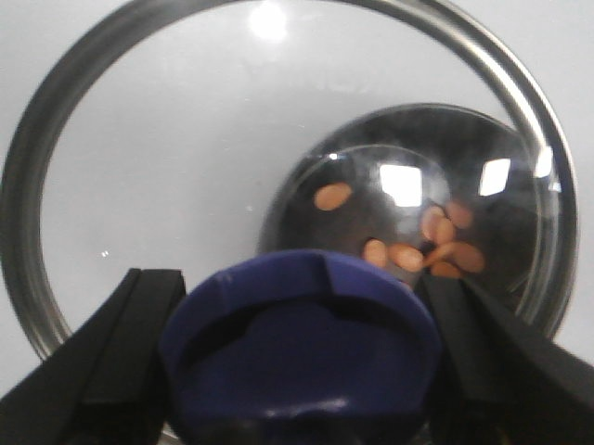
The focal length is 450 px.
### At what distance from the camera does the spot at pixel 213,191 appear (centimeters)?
Somewhere near 31.6 cm.

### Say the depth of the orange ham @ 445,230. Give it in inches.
It's about 12.7 in away.

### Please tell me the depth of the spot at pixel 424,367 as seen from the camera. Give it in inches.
Roughly 3.4 in.

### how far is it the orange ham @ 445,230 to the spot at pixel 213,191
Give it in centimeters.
The distance is about 16.5 cm.

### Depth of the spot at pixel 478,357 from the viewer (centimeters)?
I'd estimate 8.6 cm.

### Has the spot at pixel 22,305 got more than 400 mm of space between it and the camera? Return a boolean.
False

